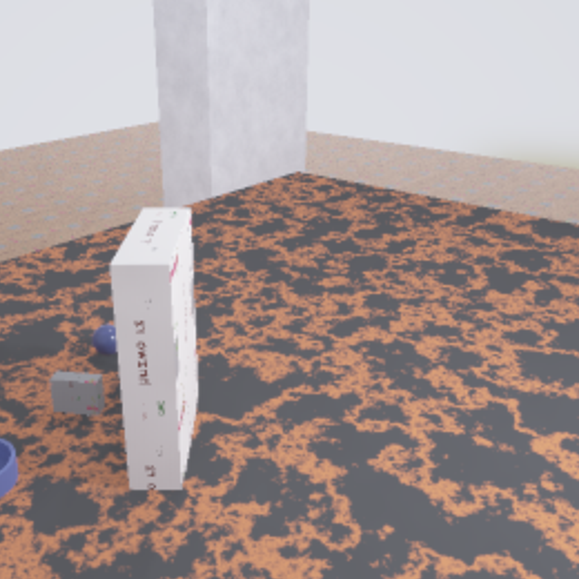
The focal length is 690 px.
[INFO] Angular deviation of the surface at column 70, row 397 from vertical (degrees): 0
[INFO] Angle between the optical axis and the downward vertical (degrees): 67
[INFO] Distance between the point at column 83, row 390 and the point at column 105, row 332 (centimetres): 14.2
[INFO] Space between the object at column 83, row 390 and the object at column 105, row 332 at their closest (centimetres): 11.0
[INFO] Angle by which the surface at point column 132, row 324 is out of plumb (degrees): 0
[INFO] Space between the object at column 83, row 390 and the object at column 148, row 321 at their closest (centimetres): 5.9
